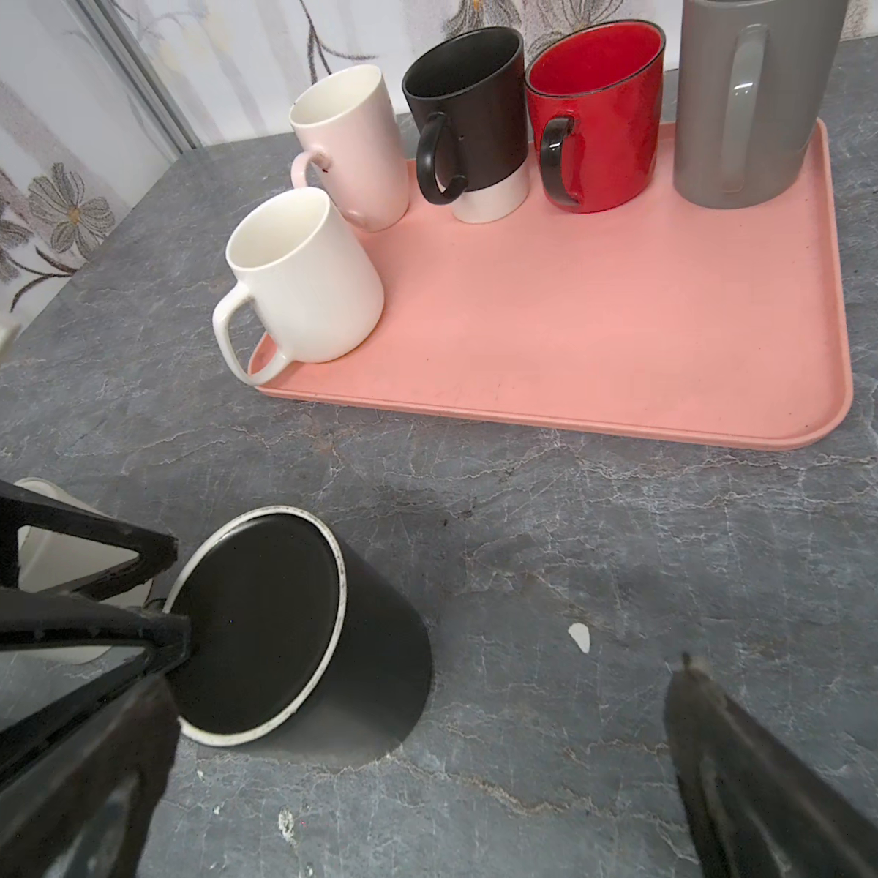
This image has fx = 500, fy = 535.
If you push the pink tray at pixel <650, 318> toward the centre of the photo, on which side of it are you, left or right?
right
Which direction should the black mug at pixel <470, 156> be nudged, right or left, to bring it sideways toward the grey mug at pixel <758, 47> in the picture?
right
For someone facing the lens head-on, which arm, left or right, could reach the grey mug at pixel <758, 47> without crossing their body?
left
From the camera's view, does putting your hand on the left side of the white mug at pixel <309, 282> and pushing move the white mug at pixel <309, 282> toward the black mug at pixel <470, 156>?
yes
